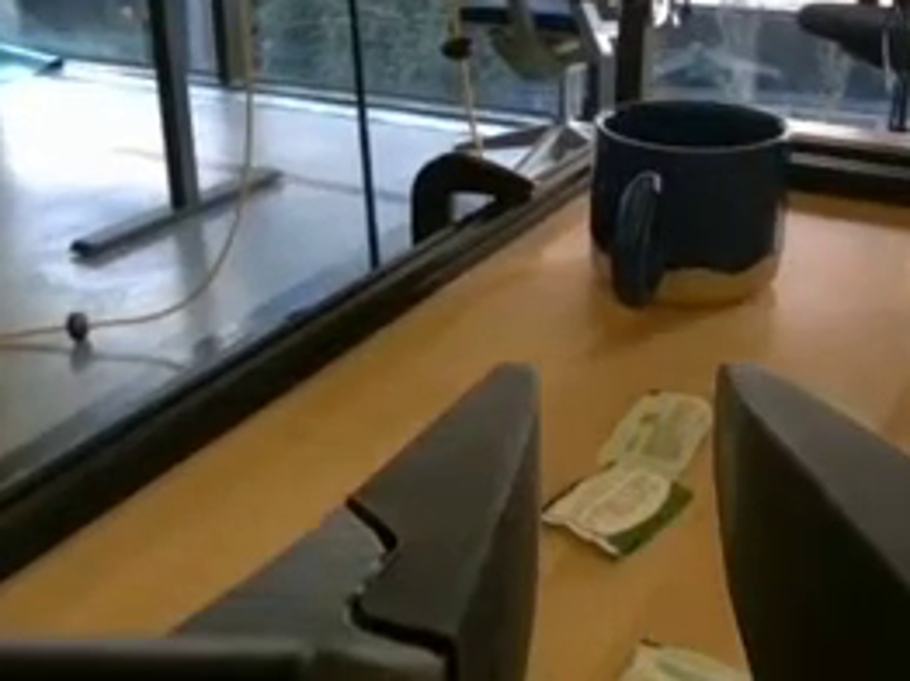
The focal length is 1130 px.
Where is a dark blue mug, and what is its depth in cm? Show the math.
Pixel: (689, 154)
Endpoints: (592, 204), (783, 204)
Apparent size = 783 − 592 = 191 px
Physical size ≈ 10.0 cm
Distance = focal length × physical size ÷ apparent size = 1130 × 10.0 ÷ 191 = 59.2 cm
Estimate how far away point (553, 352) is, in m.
0.54
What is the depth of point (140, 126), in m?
4.11
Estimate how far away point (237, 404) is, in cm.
48.2
